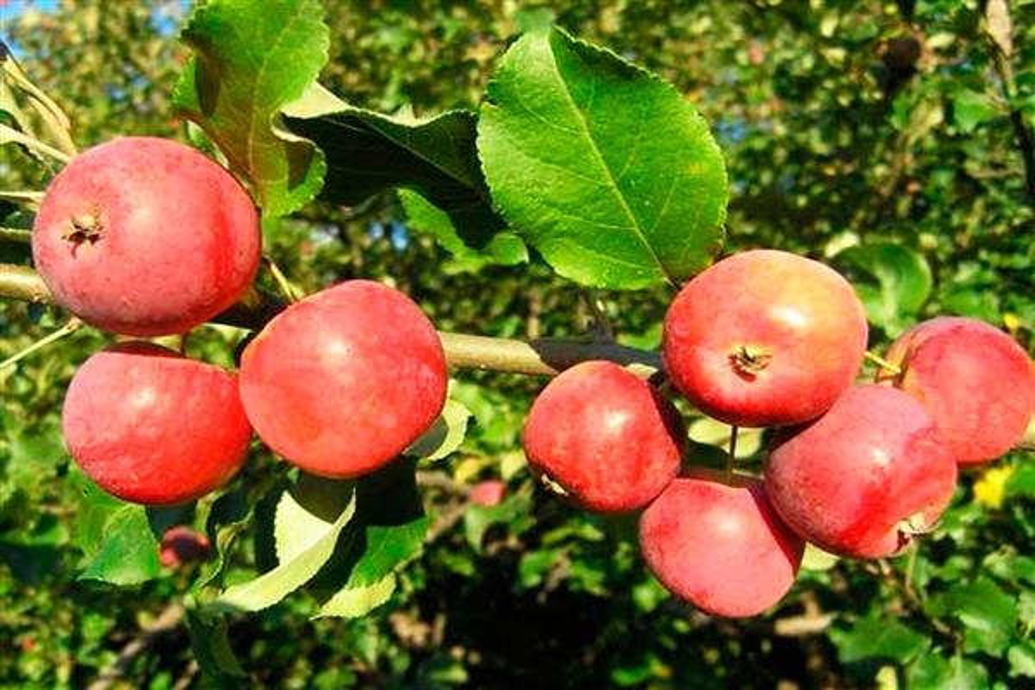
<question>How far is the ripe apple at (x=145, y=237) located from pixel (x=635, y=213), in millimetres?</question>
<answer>Approx. 110 millimetres</answer>
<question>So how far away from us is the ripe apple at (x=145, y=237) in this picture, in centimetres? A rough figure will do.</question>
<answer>Approx. 31 centimetres</answer>
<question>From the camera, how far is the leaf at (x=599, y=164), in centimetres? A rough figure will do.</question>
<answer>Approx. 35 centimetres</answer>
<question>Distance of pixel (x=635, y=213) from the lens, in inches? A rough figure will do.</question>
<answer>Approx. 14 inches</answer>
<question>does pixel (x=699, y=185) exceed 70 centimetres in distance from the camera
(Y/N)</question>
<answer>N</answer>
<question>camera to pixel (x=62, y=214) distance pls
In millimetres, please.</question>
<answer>Approx. 320 millimetres</answer>
